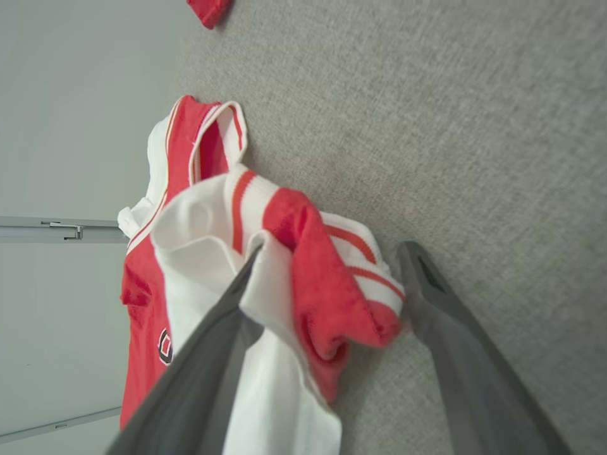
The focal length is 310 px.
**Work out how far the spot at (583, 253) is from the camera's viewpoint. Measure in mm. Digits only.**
63

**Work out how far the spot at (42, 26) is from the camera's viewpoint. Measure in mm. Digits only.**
475

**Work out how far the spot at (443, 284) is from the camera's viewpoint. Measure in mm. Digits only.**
79

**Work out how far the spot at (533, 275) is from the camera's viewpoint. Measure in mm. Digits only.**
71

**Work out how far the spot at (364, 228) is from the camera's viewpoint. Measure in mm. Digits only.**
102

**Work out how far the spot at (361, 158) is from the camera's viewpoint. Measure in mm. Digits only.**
104

